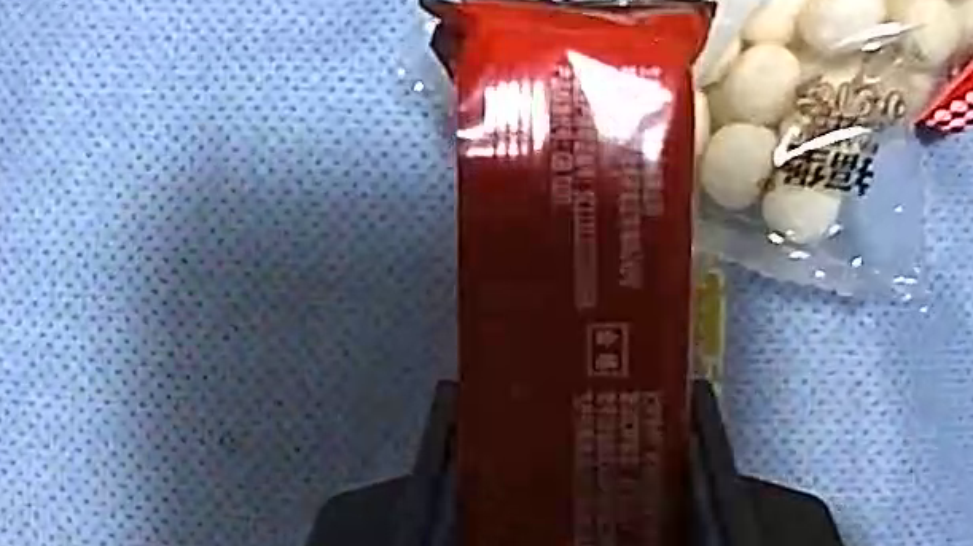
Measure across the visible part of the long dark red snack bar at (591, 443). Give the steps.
Actual span ≈ 2.6 cm
Opposite edges: (454, 448), (691, 440)
Apparent span = √((691 − 454)² + (448 − 440)²) = 237 px
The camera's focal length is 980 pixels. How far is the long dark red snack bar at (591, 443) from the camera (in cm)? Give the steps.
Depth = focal length × actual span / apparent span = 980 × 2.6 / 237 = 10.8 cm
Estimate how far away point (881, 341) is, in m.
0.18
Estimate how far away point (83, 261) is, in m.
0.16
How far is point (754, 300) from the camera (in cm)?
17.4
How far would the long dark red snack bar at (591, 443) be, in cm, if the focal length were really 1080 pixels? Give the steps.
Depth = focal length × actual span / apparent span = 1080 × 2.6 / 237 = 11.8 cm
